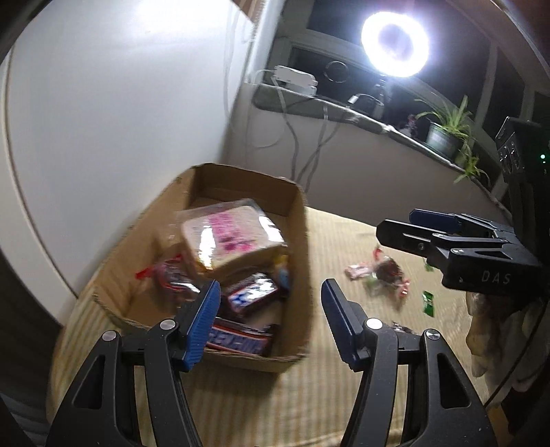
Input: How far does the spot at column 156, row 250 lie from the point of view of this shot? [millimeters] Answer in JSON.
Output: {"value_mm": 211}
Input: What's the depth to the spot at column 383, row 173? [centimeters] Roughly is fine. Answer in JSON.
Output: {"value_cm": 62}
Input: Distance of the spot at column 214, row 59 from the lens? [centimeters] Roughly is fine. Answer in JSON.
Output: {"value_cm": 31}
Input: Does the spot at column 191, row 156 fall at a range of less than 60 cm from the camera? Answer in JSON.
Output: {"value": true}
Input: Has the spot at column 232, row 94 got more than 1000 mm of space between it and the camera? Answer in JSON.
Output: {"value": false}
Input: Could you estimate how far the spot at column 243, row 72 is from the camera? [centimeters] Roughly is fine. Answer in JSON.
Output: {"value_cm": 50}
